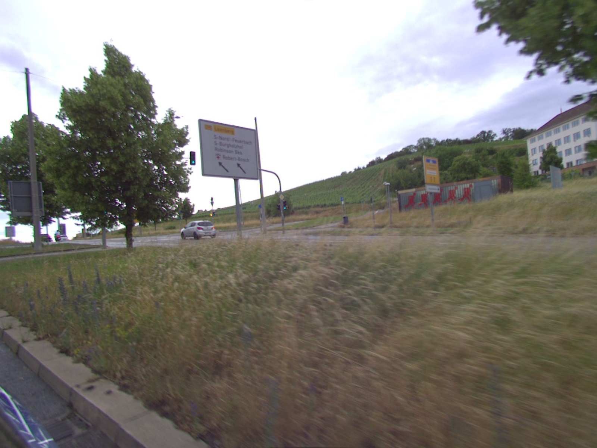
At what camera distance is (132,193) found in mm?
14536

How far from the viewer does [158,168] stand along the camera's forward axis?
15843mm

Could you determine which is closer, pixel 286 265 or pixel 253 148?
pixel 286 265

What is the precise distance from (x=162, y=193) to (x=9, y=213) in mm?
19569

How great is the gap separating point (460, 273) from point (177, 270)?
17.0 ft

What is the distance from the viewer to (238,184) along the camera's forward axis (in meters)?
55.0

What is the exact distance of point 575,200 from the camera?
28017mm

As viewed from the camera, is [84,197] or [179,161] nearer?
[84,197]

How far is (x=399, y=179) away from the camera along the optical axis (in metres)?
76.2

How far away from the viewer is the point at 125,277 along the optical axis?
7746 millimetres

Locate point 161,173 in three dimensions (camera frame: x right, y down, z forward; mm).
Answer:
(-5908, -2144, 16342)

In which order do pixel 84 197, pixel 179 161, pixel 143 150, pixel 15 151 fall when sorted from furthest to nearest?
pixel 15 151, pixel 179 161, pixel 143 150, pixel 84 197

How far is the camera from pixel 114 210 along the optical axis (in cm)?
1464

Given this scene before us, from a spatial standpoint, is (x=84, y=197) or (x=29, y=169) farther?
(x=29, y=169)

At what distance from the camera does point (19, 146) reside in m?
26.2

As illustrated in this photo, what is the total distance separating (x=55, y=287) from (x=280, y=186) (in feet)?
91.2

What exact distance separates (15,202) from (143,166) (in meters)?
15.6

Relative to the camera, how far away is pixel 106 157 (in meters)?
14.1

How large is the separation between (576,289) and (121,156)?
14.5m

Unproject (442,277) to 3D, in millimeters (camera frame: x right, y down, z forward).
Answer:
(1744, 622, 4440)

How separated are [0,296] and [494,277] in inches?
343

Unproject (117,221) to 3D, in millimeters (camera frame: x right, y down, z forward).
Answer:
(-6996, -83, 14690)

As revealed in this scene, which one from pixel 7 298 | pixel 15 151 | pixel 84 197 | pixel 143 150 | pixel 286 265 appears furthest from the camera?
pixel 15 151
